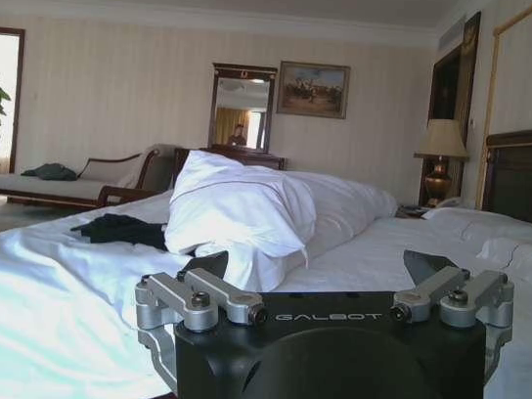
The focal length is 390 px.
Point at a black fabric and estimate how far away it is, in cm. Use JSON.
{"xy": [56, 172], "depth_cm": 404.6}
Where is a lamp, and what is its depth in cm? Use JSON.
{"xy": [443, 145], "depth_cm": 295.7}
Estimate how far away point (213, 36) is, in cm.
439.3
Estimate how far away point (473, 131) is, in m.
3.023
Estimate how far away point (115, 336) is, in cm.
76.9
